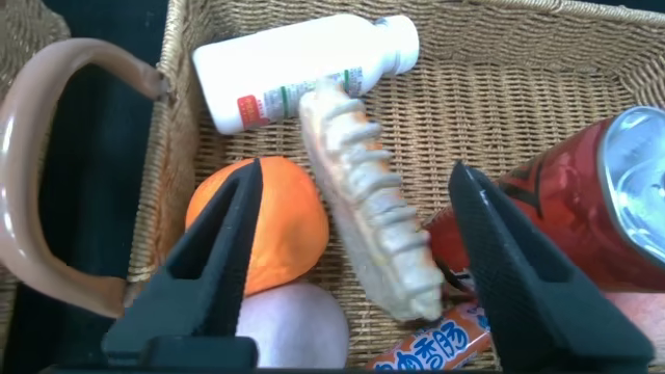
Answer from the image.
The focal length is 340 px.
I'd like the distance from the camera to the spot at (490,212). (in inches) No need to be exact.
4 inches.
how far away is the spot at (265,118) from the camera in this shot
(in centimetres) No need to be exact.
22 centimetres.
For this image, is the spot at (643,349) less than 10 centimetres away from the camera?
Yes.
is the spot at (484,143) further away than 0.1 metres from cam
Yes.
